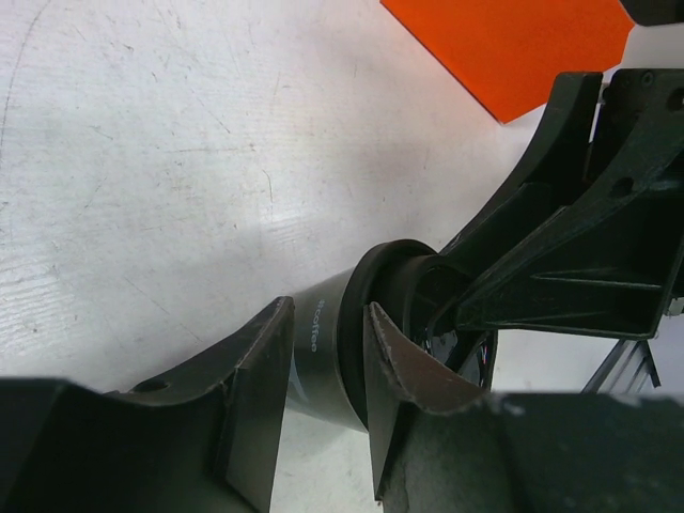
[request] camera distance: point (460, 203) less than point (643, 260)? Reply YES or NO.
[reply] NO
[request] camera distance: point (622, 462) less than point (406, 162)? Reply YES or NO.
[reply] YES
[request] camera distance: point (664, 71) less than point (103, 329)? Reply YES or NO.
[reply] YES
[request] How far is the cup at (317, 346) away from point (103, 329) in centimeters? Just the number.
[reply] 9.9
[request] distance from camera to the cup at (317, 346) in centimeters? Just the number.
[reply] 16.4
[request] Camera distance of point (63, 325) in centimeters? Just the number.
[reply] 17.6
